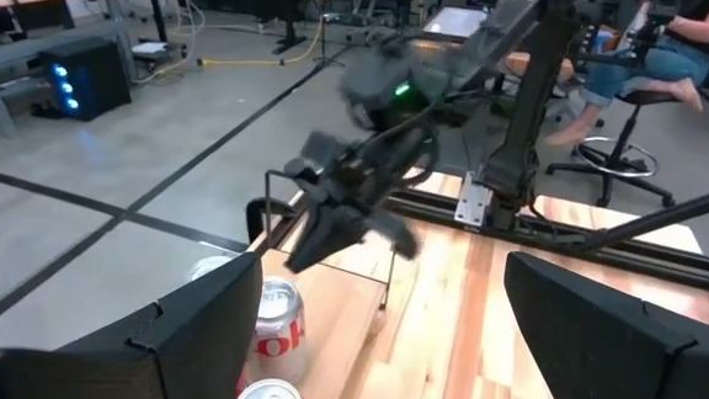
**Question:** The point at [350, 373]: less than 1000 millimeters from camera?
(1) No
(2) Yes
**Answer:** (2) Yes

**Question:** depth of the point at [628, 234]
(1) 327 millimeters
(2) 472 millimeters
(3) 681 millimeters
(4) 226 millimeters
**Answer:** (3) 681 millimeters

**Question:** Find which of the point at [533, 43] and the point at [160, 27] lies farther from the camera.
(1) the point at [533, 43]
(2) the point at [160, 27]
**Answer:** (2) the point at [160, 27]

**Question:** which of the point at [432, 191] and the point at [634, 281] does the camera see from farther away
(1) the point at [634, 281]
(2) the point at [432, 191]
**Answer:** (2) the point at [432, 191]

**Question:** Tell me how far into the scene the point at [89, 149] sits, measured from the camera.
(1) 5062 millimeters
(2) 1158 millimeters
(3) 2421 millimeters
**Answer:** (3) 2421 millimeters

